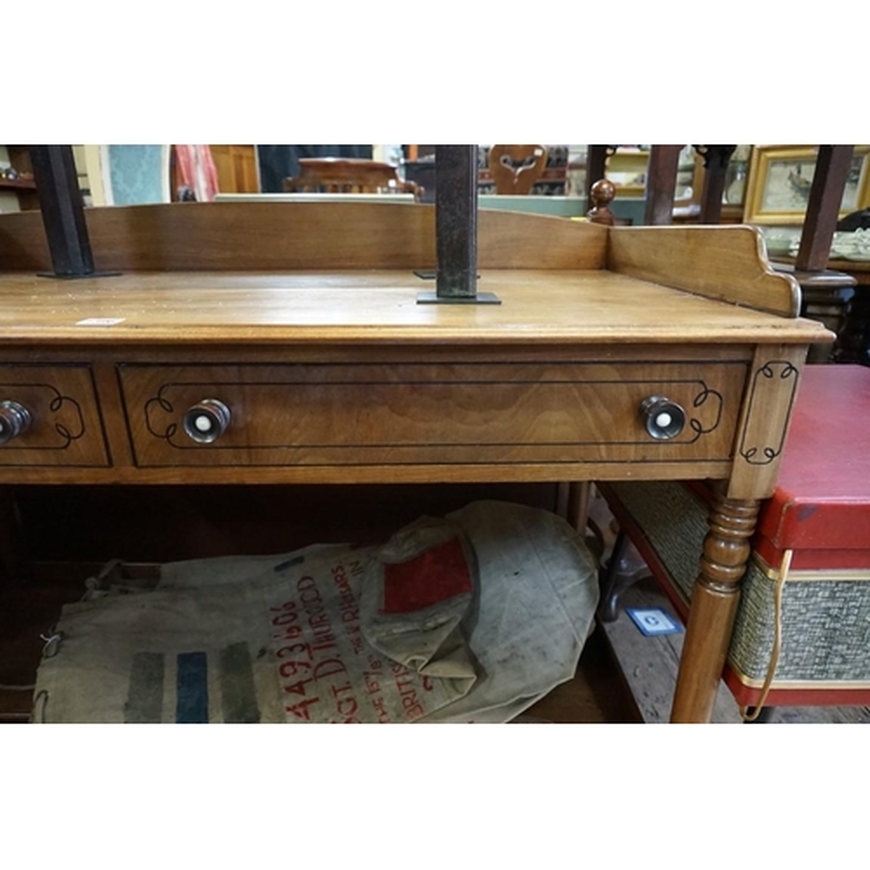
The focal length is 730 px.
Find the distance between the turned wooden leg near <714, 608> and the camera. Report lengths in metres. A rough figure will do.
0.65
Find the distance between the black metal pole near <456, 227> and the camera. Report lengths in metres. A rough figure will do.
0.67
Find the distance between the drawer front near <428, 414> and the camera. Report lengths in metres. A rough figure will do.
0.59
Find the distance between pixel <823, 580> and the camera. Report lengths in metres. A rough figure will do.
0.62
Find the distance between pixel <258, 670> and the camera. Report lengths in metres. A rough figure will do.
0.89
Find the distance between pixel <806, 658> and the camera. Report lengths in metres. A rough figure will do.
0.64
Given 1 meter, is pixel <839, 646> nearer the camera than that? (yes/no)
yes
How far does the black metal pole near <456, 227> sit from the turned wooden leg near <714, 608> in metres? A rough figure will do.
0.41
